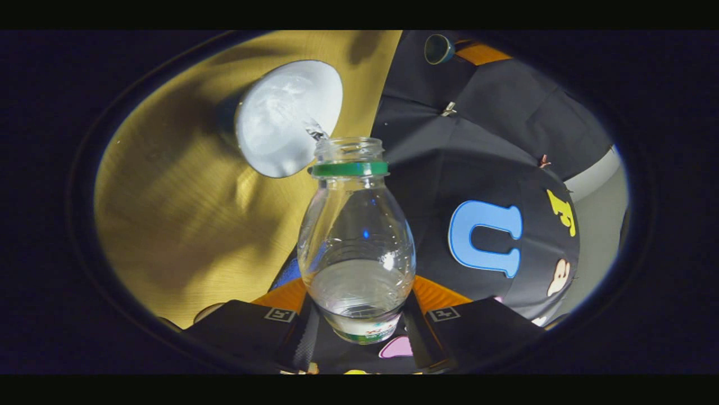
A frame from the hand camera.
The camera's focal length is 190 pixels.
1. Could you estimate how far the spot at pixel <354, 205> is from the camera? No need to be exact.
0.08 m.
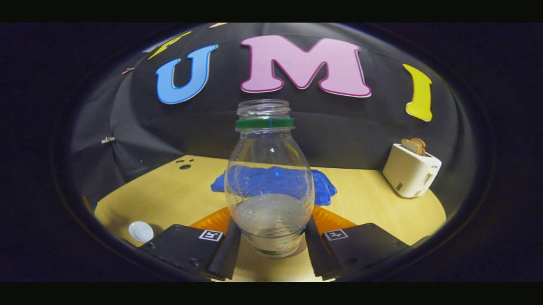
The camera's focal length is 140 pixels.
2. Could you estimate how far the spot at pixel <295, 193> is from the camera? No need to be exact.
0.09 m.
